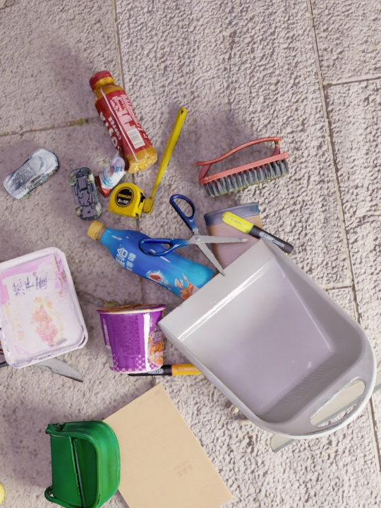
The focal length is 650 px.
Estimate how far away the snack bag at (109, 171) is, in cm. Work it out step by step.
Edge pixels: (124, 160), (99, 191)
True span parallel to the image plane ≈ 6.6 cm
Span in pixels = √((124 - 99)² + (191 - 160)²) = 40 px
Distance from the camera = focal length · true span / span in pixels = 650 · 6.6 / 40 = 107.2 cm
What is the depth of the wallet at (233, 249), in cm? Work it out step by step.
Edge pixels: (212, 211), (226, 267)
True span parallel to the image plane ≈ 9.3 cm
Span in pixels = √((226 - 212)² + (267 - 211)²) = 58 px
Distance from the camera = focal length · true span / span in pixels = 650 · 9.3 / 58 = 104.2 cm
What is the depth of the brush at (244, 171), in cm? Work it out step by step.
Edge pixels: (199, 183), (287, 153)
True span parallel to the image plane ≈ 15.0 cm
Span in pixels = √((287 - 199)² + (183 - 153)²) = 93 px
Distance from the camera = focal length · true span / span in pixels = 650 · 15.0 / 93 = 104.8 cm
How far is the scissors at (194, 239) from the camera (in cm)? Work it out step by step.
Edge pixels: (173, 194), (241, 242)
True span parallel to the image plane ≈ 13.2 cm
Span in pixels = √((241 - 173)² + (242 - 194)²) = 83 px
Distance from the camera = focal length · true span / span in pixels = 650 · 13.2 / 83 = 103.4 cm
